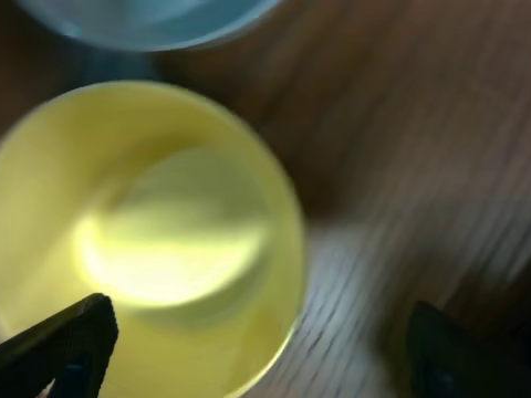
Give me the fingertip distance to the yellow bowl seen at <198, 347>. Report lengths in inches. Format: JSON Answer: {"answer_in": 3.0}
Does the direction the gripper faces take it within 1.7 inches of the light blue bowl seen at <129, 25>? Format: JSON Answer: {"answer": false}
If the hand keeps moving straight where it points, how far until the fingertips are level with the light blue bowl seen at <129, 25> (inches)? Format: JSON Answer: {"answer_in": 4.0}
